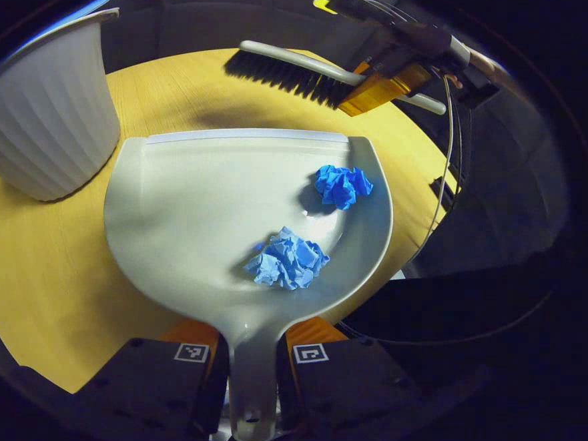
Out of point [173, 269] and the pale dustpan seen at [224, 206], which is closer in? point [173, 269]
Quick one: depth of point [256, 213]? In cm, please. ~15.0 centimeters
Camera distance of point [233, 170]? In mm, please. ~150 millimeters
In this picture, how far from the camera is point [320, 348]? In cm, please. ~7.7 centimeters
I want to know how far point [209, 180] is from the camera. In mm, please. ~144 millimeters
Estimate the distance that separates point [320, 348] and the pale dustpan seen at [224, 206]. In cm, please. ~11.9 centimeters
